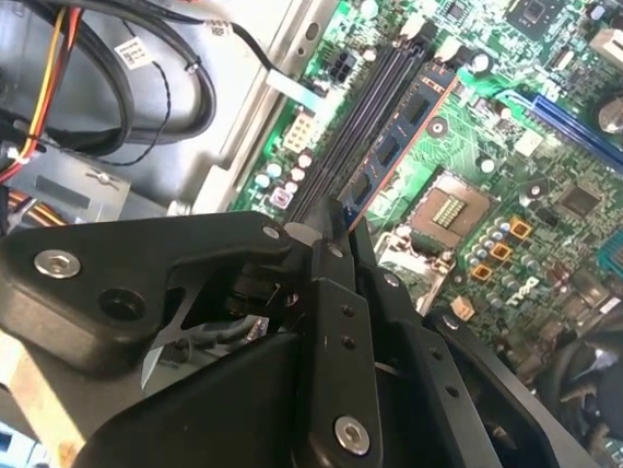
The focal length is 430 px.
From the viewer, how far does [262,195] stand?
264mm

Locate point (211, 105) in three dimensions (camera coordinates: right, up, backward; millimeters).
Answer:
(-57, 73, -247)

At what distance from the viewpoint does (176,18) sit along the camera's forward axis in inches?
8.40

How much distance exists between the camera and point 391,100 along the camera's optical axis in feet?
0.758

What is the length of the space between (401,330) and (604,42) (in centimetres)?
20.6

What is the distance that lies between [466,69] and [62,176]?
21.4cm

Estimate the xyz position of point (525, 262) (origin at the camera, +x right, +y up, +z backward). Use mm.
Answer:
(142, -19, -283)

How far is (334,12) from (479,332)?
23.5 centimetres

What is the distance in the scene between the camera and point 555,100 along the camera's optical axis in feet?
0.768

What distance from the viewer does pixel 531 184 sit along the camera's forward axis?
0.257 meters

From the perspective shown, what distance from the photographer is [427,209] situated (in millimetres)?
264

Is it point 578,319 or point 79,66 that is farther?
point 578,319

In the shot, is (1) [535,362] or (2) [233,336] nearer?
(1) [535,362]

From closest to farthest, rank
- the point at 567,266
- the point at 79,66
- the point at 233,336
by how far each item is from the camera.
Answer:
the point at 79,66
the point at 567,266
the point at 233,336

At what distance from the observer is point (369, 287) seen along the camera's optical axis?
117 millimetres

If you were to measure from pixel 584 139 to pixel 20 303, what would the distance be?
0.861ft

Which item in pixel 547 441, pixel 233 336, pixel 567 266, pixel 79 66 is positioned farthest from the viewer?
pixel 233 336

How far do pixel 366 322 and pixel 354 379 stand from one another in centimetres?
2.0

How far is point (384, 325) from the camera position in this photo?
4.00 inches

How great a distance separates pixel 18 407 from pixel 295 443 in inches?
1.88

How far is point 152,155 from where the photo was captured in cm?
26.8

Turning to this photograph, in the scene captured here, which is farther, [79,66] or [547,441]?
[79,66]

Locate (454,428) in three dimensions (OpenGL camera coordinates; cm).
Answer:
(2.4, -3.2, -7.0)
